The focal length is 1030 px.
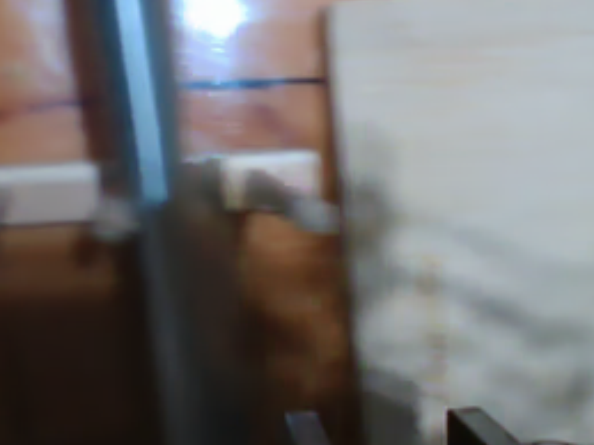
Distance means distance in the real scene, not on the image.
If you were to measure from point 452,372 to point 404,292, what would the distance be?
0.107 ft

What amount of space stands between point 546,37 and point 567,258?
0.075 meters

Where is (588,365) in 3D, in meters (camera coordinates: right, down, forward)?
(0.100, 0.049, 0.371)

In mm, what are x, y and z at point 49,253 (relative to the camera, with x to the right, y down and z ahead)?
(-85, 11, 351)

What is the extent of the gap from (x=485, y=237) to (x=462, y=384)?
0.167 feet

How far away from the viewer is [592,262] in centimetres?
36.8

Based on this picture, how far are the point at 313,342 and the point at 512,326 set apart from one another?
0.224 feet

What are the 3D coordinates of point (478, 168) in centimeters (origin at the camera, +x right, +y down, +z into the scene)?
(6.1, -1.8, 35.8)

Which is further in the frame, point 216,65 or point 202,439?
point 216,65

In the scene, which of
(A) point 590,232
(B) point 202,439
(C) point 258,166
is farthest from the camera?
(A) point 590,232

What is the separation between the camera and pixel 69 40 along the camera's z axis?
13.64 inches

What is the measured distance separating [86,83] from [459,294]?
5.77 inches

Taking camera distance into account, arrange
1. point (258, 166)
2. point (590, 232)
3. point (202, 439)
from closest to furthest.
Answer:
point (202, 439) → point (258, 166) → point (590, 232)

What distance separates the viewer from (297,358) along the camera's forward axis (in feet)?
1.208

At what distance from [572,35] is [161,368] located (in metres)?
0.186

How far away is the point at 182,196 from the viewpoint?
10.52 inches

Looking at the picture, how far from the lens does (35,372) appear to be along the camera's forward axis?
0.354 m

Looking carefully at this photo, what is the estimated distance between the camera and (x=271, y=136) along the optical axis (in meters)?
0.362

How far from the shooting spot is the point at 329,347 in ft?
1.211

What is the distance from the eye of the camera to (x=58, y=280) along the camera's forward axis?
1.157ft

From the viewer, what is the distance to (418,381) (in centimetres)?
36.1

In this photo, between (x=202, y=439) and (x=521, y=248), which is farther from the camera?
(x=521, y=248)

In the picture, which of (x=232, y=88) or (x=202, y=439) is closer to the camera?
(x=202, y=439)
